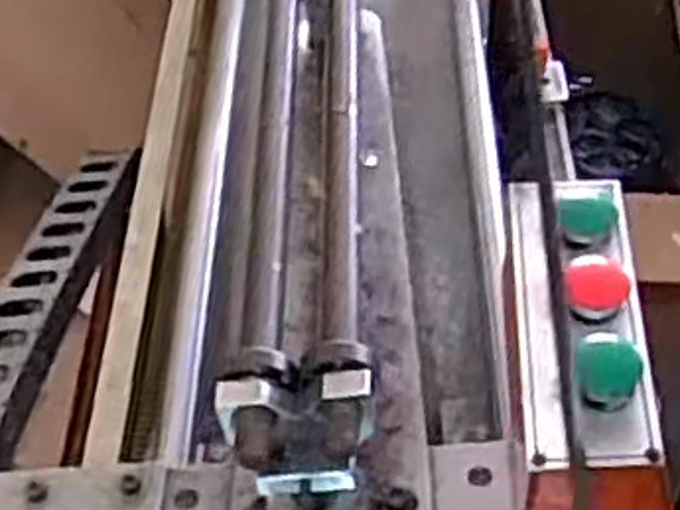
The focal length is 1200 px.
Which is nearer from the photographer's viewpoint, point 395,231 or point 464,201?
point 395,231

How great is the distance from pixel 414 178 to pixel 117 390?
1.026ft

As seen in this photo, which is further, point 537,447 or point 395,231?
point 395,231

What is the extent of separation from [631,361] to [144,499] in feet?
0.983

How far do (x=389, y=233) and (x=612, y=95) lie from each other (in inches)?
39.44

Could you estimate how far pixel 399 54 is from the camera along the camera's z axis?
1241 mm

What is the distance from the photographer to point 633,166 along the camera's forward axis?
1.765m

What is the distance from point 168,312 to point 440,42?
45.2 centimetres

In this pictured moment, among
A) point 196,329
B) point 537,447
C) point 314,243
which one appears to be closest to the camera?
point 537,447

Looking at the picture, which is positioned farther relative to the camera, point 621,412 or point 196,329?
point 196,329

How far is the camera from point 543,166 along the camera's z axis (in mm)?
1032

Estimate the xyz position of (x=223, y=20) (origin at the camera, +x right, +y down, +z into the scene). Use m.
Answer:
(-0.116, -0.236, 1.217)

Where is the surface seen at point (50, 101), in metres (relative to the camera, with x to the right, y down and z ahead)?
(-0.489, -0.262, 2.077)

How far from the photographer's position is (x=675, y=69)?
175.4cm

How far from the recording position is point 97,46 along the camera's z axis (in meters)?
2.148

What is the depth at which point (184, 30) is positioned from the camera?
1.190 metres

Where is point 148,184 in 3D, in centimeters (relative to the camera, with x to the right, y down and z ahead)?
(-17.0, -6.4, 109.1)

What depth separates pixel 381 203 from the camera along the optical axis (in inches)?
34.24

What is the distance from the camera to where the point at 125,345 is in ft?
3.062

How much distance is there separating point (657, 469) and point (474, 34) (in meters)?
0.567

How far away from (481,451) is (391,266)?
0.168 metres

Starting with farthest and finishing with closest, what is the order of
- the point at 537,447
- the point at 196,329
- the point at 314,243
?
the point at 196,329, the point at 314,243, the point at 537,447

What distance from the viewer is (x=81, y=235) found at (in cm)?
102.2
